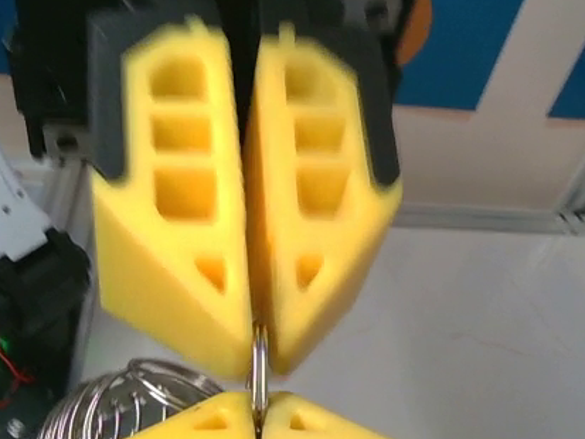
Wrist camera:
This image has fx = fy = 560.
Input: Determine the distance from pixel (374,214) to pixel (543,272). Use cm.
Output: 73.8 centimeters
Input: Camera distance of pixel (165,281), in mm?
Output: 89 millimeters
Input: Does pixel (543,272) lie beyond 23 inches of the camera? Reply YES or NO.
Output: YES
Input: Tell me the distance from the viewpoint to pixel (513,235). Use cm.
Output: 81.1 centimeters
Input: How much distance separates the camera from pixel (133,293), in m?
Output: 0.096 meters
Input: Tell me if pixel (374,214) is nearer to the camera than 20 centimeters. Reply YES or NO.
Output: YES
